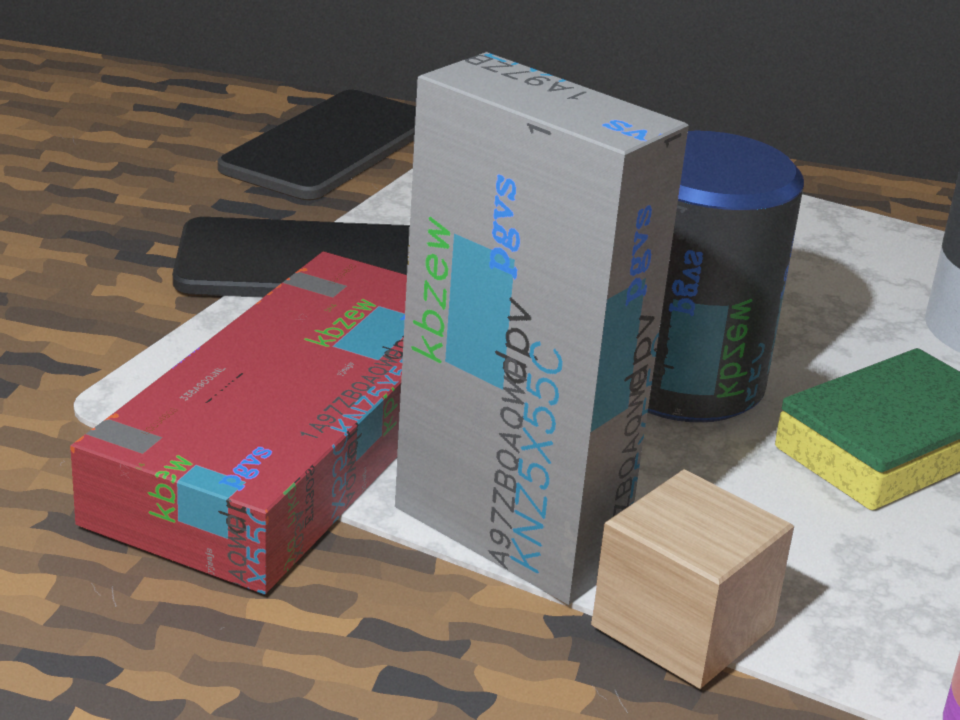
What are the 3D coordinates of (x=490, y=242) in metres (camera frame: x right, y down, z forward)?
(0.004, -0.040, 0.569)

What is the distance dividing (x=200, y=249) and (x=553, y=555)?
0.297 metres

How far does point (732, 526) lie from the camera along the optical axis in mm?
578

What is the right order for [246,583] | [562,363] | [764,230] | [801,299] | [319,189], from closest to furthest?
[562,363], [246,583], [764,230], [801,299], [319,189]

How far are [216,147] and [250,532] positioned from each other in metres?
0.410

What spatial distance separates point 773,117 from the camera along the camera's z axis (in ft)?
3.994

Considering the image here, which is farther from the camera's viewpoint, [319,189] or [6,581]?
[319,189]

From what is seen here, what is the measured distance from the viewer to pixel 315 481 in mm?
616

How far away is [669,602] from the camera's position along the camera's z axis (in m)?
0.569

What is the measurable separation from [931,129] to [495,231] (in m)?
0.717

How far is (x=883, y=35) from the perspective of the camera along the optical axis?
3.839 feet

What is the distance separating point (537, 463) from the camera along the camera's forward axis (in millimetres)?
593

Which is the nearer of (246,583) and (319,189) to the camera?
(246,583)

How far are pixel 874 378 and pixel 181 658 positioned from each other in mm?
325

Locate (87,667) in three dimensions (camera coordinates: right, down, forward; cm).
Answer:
(-13.5, 10.5, 56.7)

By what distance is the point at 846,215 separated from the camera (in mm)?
925

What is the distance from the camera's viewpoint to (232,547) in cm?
59.9
